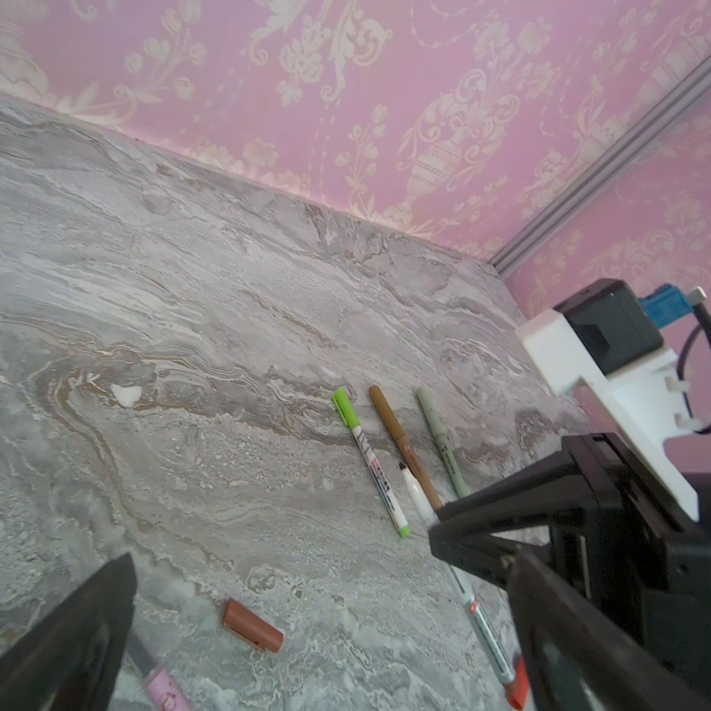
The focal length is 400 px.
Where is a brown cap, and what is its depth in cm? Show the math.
Position in the image: (249, 628)
Edges: (224, 610), (280, 647)
Size in pixels = √((280 - 224)² + (647 - 610)²) = 67 px
True size ≈ 4.2 cm
Distance = focal length × true size / size in pixels = 400 × 4.2 / 67 = 25.1 cm
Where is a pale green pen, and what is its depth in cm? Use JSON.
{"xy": [435, 423], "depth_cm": 45.3}
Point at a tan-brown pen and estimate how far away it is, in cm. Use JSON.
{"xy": [383, 408], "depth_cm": 42.2}
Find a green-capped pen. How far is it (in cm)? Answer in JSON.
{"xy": [344, 406], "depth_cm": 39.5}
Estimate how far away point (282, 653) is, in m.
0.260
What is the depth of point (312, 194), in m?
0.633
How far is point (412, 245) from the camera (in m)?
0.709
